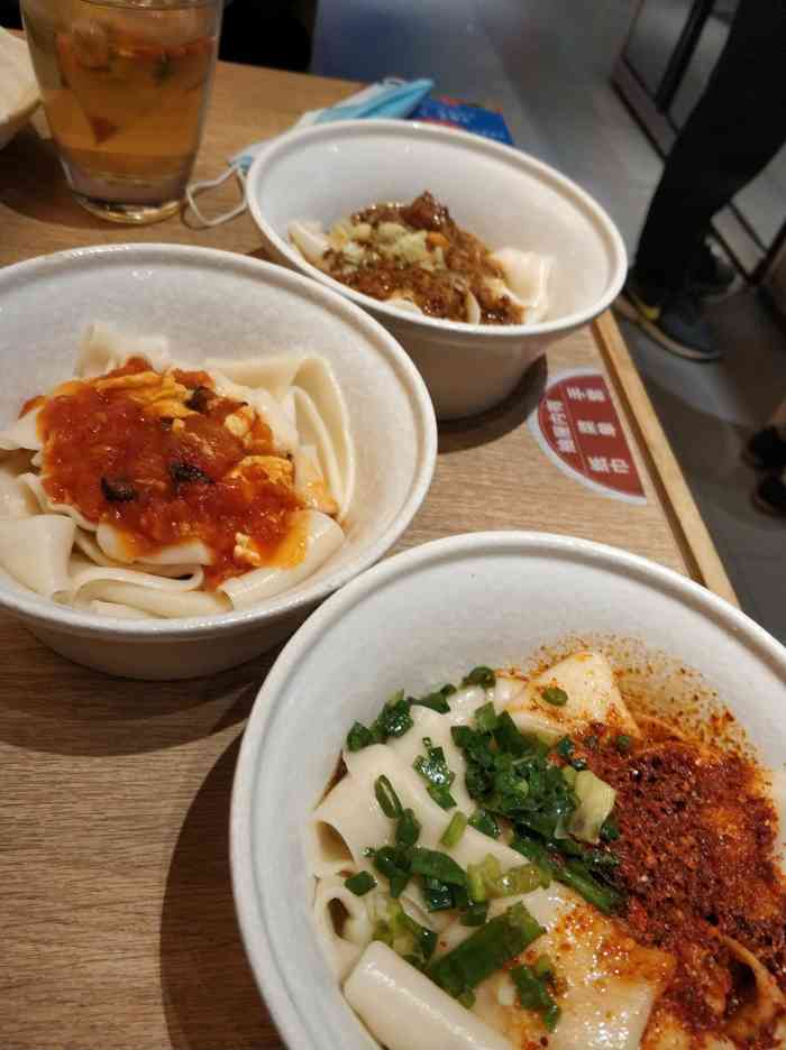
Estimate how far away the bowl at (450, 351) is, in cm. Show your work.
Opposite edges: (267, 142), (518, 383)
Real size ≈ 16.8 cm
Size in pixels = sqrt((518 - 267)^2 + (383 - 142)^2) = 348 px
Focal length ≈ 820 px
Depth = focal length * real size / size in pixels = 820 * 16.8 / 348 = 39.6 cm
